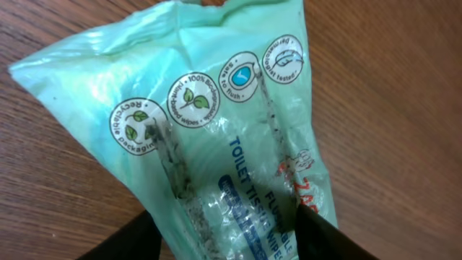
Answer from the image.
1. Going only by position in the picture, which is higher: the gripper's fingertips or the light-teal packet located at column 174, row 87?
The light-teal packet located at column 174, row 87.
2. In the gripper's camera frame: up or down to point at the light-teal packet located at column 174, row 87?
Up.
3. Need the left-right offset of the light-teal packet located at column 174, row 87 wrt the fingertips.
Left by 1.6 cm.
